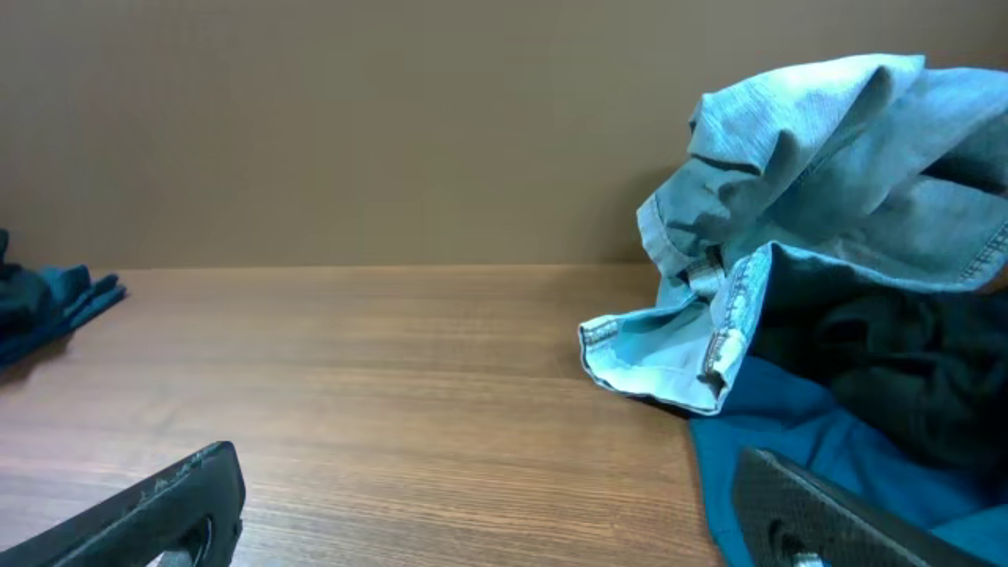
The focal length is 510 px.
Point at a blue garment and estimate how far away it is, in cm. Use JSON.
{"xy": [781, 416], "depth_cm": 32.4}
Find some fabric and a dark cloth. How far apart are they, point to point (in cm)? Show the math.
Fabric: pixel (835, 194), depth: about 37.9 cm
Dark cloth: pixel (901, 348), depth: about 30.8 cm
Offset across the image: about 10.6 cm
Depth offset = 37.9 - 30.8 = 7.1 cm
Distance = sqrt(offset across the image^2 + depth offset^2) = sqrt(10.6^2 + 7.1^2) = 12.8 cm
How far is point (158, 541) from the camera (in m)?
0.070
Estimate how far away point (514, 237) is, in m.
0.629
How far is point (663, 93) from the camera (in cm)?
51.6
